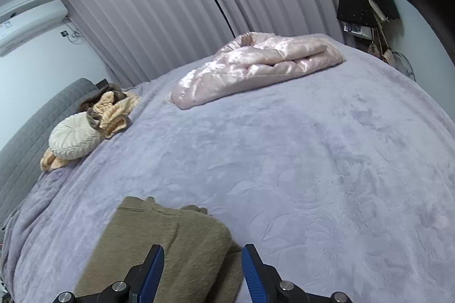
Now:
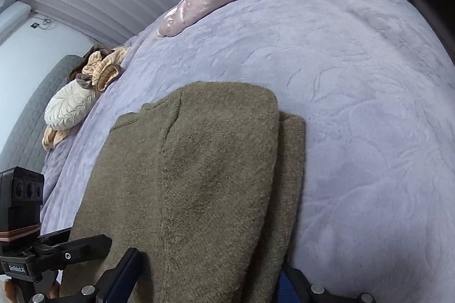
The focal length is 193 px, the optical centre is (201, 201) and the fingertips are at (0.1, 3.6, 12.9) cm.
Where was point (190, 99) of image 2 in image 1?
[185, 225]
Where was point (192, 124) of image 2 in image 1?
[186, 247]
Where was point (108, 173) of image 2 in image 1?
[116, 249]
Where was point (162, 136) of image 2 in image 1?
[163, 245]
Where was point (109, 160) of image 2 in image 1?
[118, 238]
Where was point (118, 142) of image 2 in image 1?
[126, 225]
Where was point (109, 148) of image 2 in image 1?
[118, 226]
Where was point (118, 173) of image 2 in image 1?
[124, 253]
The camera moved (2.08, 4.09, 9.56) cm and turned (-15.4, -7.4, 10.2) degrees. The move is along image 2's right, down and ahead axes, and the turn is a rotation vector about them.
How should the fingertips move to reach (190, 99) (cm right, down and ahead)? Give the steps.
Match in image 1: (185, 225)
Lens distortion: too large to triangulate
Depth by eye ≈ 13.0 cm
Right of the camera ≈ -0.8 cm
Down from the camera ≈ -7.6 cm
From the fingertips = (right, down, depth) - fingertips = (-0.8, -7.6, 13.0) - (0.1, 3.6, 12.9) = (-0.9, -11.2, 0.1) cm
Between the fingers? no
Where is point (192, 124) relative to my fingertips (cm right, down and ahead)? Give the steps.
Match in image 1: (186, 247)
Lens distortion: too large to triangulate
Depth by eye ≈ 11.6 cm
Right of the camera ≈ -0.6 cm
Down from the camera ≈ -4.9 cm
From the fingertips = (right, down, depth) - fingertips = (-0.6, -4.9, 11.6) - (0.1, 3.6, 12.9) = (-0.7, -8.5, -1.3) cm
Between the fingers? no
